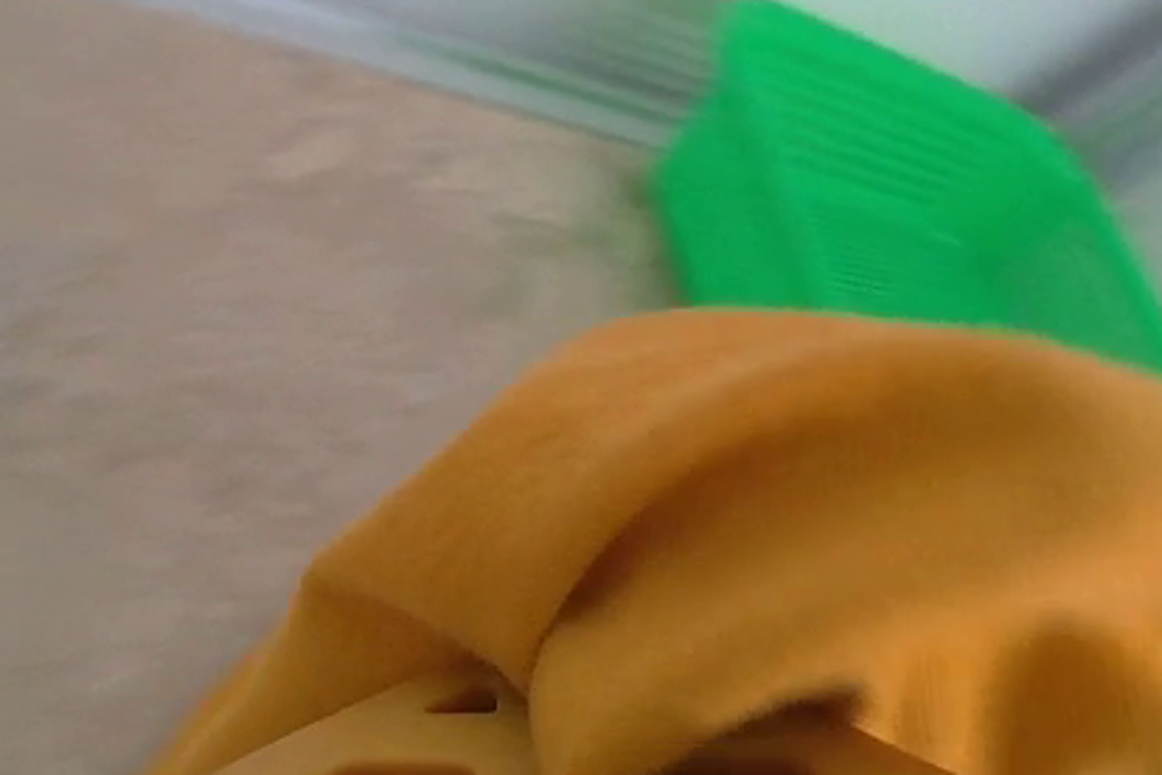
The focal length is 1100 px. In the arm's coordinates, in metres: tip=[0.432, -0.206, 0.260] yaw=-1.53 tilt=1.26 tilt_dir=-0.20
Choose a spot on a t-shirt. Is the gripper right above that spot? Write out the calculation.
T-shirt: at (924, 546)
Going straight down, the gripper lands at: (556, 687)
Gap right in the image: about 0.002 m
Gap up in the image: about -0.002 m
Image right, in the arm's axes = (cos(yaw), sin(yaw)) = (cos(-1.53), sin(-1.53)) = (0.041, -0.999)
Image up, in the arm's axes = (-sin(yaw), cos(yaw)) = (0.999, 0.041)
Move = gap right * image right + gap up * image up = 0.002 * (0.041, -0.999) + (-0.002) * (0.999, 0.041) = (-0.002, -0.002) m
Goal = tip + move = (0.432, -0.206) + (-0.002, -0.002) = (0.430, -0.208) m
Length of the move = sqrt((-0.002)^2 + (-0.002)^2) = 0.003 m
Lined up (within 0.02 m)? 0.003 < 0.02, so yes
